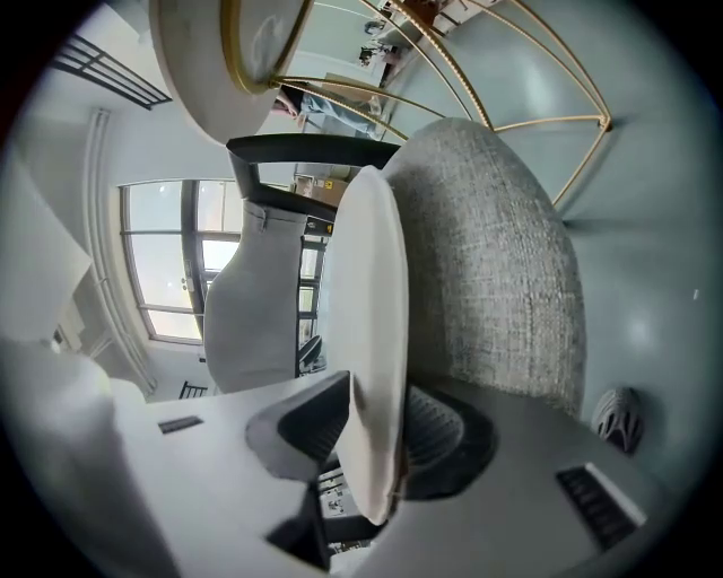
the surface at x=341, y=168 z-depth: 7.5 ft
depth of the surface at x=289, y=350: 1.4 ft
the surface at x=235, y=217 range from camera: 8.2 ft
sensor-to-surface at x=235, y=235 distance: 8.5 ft
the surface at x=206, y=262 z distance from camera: 8.3 ft
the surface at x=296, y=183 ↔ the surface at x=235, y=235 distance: 4.9 ft
